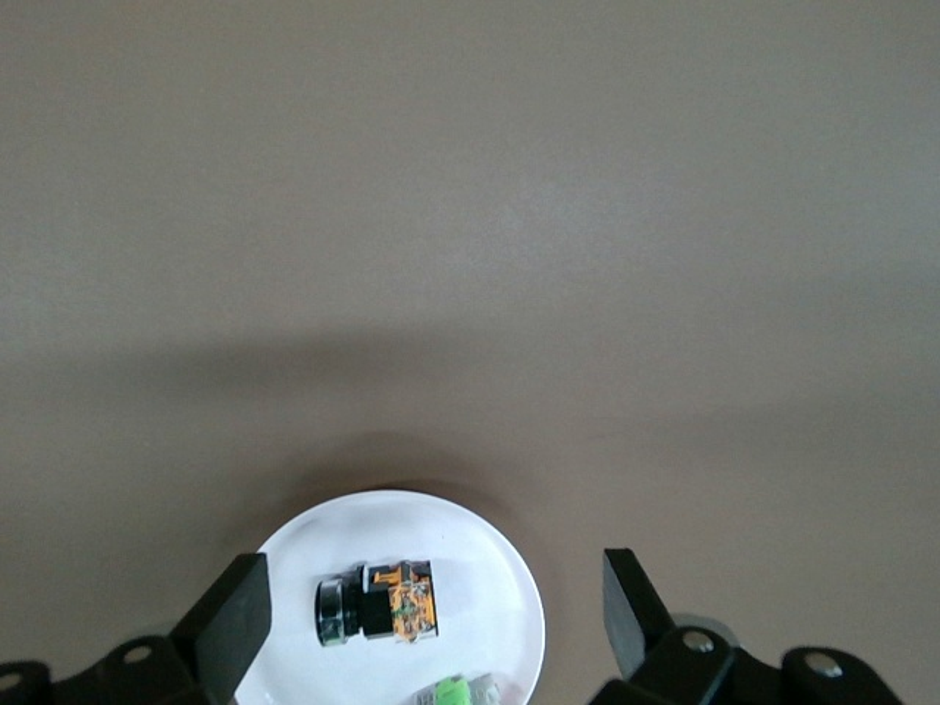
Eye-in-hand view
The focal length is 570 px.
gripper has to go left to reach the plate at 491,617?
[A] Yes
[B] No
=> B
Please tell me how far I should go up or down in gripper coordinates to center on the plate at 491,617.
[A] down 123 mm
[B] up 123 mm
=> A
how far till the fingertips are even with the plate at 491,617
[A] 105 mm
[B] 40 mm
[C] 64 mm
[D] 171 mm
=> D
